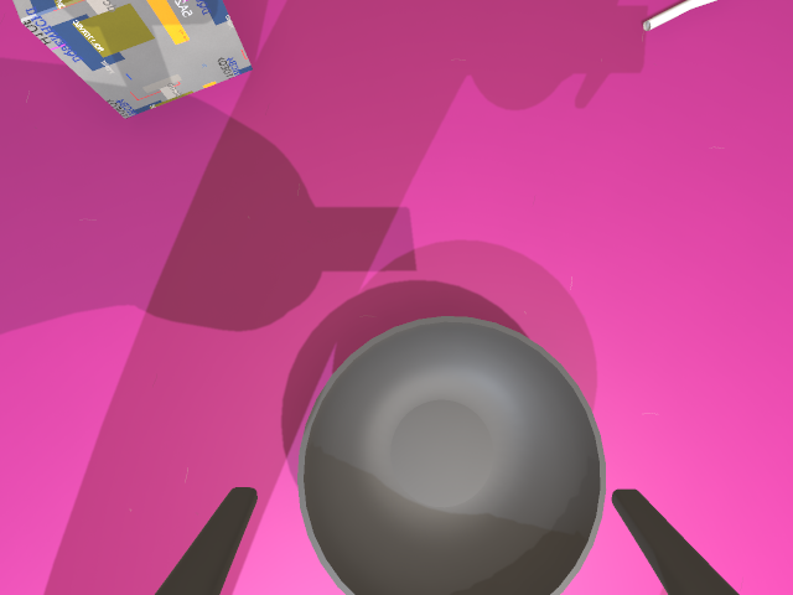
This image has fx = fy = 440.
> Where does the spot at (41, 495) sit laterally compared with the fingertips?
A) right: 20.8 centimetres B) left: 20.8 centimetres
B)
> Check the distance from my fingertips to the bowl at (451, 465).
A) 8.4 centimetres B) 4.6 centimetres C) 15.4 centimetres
C)
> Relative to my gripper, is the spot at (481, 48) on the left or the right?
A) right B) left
A)
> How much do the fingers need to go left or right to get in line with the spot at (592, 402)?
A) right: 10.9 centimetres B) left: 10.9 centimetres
A)
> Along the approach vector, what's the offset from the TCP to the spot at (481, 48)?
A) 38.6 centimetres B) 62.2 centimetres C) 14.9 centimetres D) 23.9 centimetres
D)
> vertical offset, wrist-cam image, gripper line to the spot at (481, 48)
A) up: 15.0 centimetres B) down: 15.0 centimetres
A)
